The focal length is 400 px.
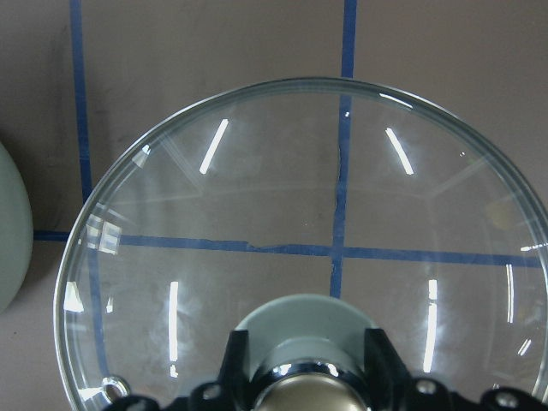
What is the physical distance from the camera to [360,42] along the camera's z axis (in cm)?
32.8

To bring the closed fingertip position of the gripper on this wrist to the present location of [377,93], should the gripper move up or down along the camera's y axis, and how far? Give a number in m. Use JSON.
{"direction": "up", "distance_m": 0.113}

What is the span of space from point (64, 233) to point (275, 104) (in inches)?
9.53

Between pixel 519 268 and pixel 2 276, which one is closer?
pixel 519 268

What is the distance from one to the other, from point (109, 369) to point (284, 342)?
0.865ft

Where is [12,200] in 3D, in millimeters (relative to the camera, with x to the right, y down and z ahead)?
(-233, -2, 343)

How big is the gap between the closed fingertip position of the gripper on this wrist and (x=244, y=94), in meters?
0.122

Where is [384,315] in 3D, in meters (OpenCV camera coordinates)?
(0.098, 0.106, 0.371)

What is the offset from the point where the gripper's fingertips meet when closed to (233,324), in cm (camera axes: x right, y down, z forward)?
(-5.2, 5.0, 20.0)

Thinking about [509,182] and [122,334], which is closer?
[509,182]

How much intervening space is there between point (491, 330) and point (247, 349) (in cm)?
28.1

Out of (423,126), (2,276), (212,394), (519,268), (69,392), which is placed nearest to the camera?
(212,394)

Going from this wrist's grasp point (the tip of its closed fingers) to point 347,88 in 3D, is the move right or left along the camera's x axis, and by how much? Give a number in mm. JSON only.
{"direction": "right", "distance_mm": 22}

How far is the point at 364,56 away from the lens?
1.082 feet

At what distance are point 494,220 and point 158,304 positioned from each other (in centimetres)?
29.2

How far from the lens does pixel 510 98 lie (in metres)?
0.327

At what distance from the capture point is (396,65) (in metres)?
0.329

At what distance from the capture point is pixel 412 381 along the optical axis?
0.373 ft

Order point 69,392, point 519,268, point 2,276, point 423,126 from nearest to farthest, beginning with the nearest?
point 69,392
point 423,126
point 519,268
point 2,276

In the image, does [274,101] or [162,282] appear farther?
[162,282]

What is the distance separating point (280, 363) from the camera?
13.0 cm

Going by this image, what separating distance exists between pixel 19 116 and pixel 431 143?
366 millimetres

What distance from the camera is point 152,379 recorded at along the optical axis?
34.4 cm

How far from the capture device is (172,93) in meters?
0.349

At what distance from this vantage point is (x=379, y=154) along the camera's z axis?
33.0cm

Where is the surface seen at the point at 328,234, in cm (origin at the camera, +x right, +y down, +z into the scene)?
(4.5, 2.9, 36.0)

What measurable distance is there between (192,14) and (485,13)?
0.788 feet
